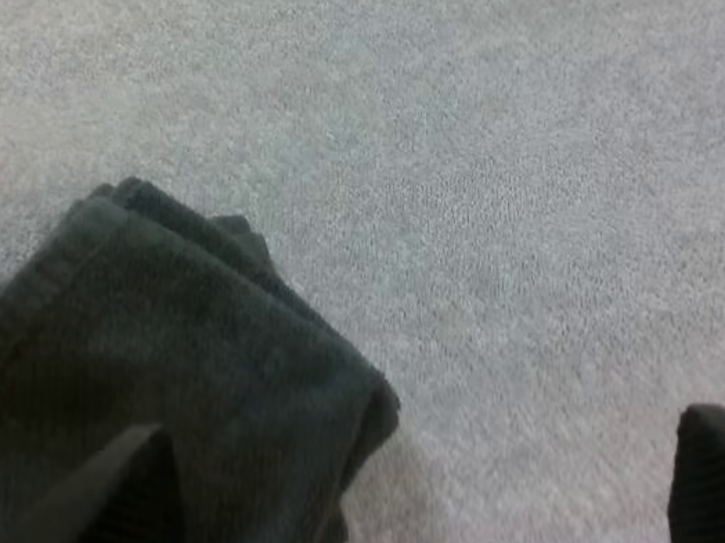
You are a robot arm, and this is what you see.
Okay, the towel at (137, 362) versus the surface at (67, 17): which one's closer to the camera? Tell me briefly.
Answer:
Should be the towel at (137, 362).
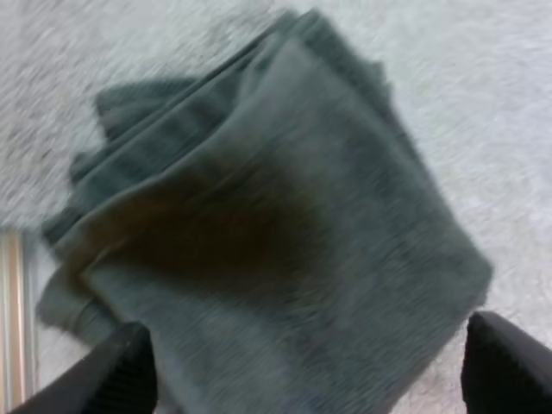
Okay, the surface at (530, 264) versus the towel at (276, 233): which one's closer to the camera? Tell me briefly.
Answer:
Should be the towel at (276, 233).
